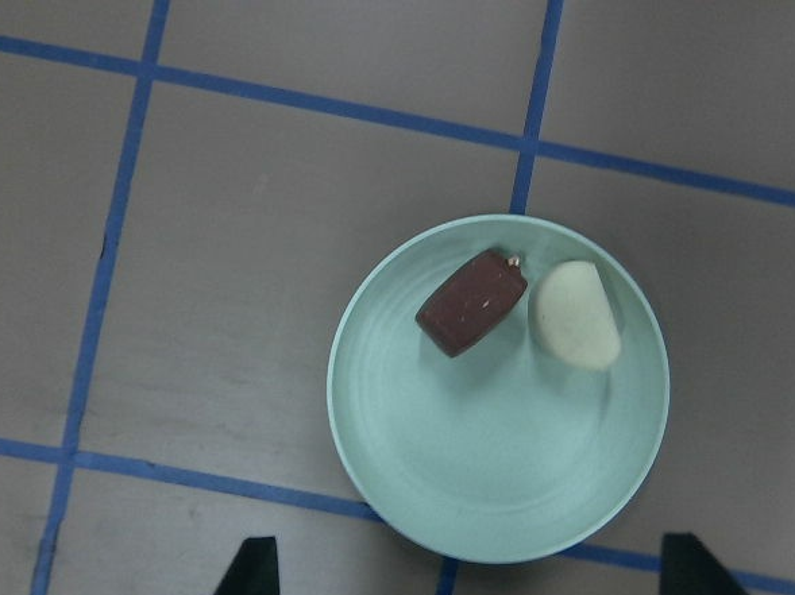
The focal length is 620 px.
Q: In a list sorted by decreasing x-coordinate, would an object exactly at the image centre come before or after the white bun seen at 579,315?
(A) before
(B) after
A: (B)
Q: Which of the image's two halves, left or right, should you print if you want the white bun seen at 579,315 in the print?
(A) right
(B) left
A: (A)
